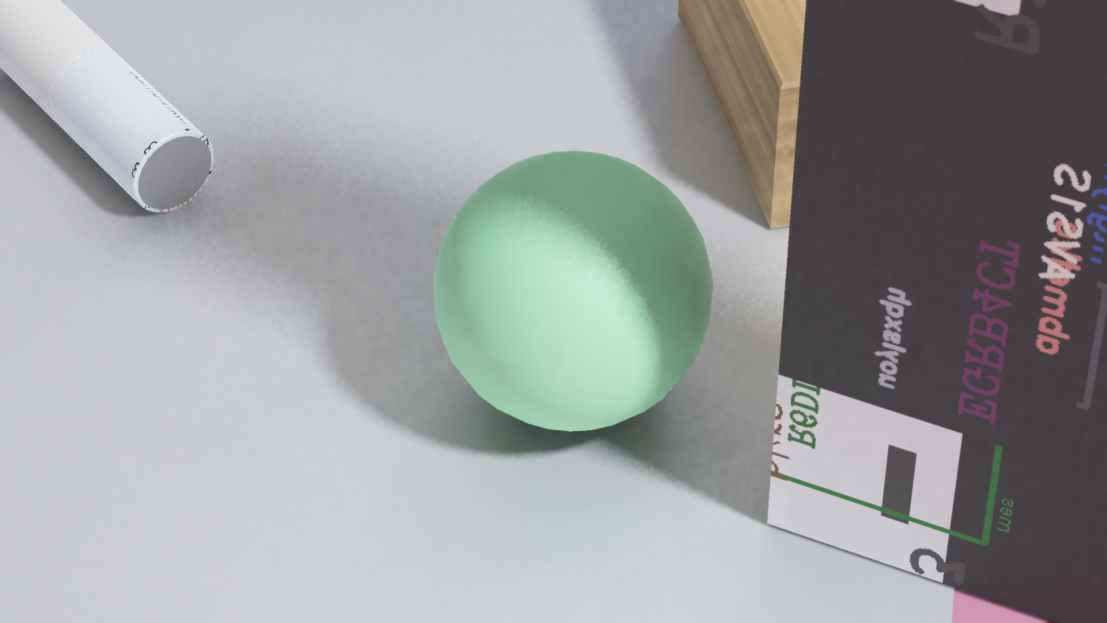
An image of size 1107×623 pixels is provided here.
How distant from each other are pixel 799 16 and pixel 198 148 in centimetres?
13.6

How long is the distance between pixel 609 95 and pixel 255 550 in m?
0.162

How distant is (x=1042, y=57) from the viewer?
1.618 ft

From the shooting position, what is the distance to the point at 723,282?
64.9 cm

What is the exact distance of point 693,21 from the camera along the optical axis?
27.69 inches

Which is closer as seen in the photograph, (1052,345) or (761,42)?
(1052,345)

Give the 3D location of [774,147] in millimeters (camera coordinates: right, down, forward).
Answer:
(48, -36, 647)

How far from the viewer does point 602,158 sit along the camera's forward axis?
0.596 m

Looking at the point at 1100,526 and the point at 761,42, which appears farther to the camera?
the point at 761,42

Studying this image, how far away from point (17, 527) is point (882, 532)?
17.2cm

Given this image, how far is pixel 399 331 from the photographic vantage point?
63.8cm

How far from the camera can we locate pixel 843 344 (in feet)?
1.820

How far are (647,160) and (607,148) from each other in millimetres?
10

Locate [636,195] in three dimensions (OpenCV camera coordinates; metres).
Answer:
(0.016, -0.023, 0.588)

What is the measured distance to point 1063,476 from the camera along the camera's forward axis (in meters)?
0.551

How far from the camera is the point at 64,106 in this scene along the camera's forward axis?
2.201 ft

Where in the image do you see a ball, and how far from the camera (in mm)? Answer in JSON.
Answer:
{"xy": [572, 290], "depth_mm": 577}

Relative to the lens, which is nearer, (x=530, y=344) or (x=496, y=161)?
(x=530, y=344)
